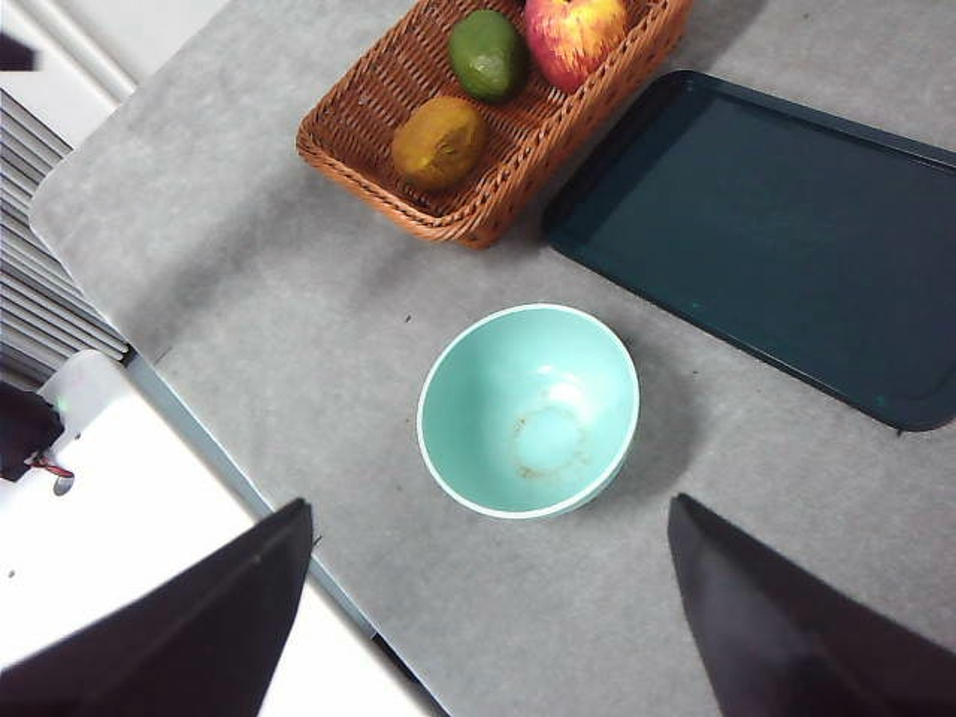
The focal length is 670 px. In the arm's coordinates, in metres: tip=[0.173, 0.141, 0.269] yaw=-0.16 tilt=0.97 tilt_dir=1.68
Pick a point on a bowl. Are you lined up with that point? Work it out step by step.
Bowl: pixel (528, 411)
Going straight down, the gripper lands at: (671, 674)
Error right in the picture: about -0.065 m
Error up in the picture: about 0.145 m
Picture right, in the arm's axes = (cos(yaw), sin(yaw)) = (cos(-0.16), sin(-0.16)) = (0.987, -0.159)
Picture up, in the arm's axes = (-sin(yaw), cos(yaw)) = (0.159, 0.987)
Move = error right * picture right + error up * picture up = -0.065 * (0.987, -0.159) + 0.145 * (0.159, 0.987) = (-0.041, 0.153) m
Goal = tip + move = (0.173, 0.141) + (-0.041, 0.153) = (0.132, 0.294) m
Length of the move = sqrt((-0.041)^2 + 0.153^2) = 0.158 m
Lined up (within 0.02 m)? 0.158 >= 0.02, so no
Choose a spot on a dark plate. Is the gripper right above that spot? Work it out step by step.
Dark plate: pixel (777, 238)
Going straight down, the gripper lands at: (671, 674)
Error right in the picture: about 0.092 m
Error up in the picture: about 0.232 m
Picture right, in the arm's axes = (cos(yaw), sin(yaw)) = (cos(-0.16), sin(-0.16)) = (0.987, -0.159)
Picture up, in the arm's axes = (-sin(yaw), cos(yaw)) = (0.159, 0.987)
Move = error right * picture right + error up * picture up = 0.092 * (0.987, -0.159) + 0.232 * (0.159, 0.987) = (0.128, 0.214) m
Goal = tip + move = (0.173, 0.141) + (0.128, 0.214) = (0.301, 0.355) m
Length of the move = sqrt(0.128^2 + 0.214^2) = 0.249 m
Lined up (within 0.02 m)? 0.249 >= 0.02, so no
